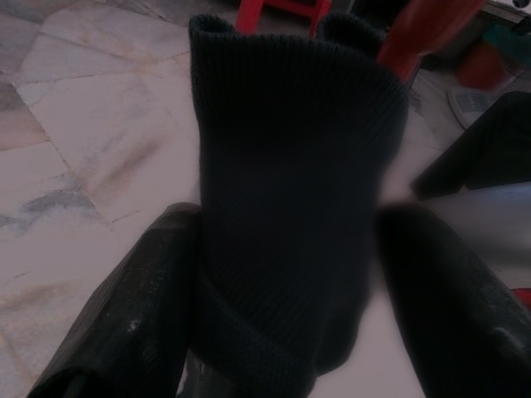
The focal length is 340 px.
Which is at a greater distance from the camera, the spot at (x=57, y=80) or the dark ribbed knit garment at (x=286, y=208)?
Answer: spot at (x=57, y=80)
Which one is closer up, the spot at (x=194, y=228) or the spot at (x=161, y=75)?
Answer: spot at (x=194, y=228)
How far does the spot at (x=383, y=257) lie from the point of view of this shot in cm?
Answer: 9.0
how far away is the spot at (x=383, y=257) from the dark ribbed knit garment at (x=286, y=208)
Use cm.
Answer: 3.8
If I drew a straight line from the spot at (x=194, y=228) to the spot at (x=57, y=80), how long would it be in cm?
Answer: 113.2
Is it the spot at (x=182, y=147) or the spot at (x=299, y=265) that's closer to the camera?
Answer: spot at (x=299, y=265)
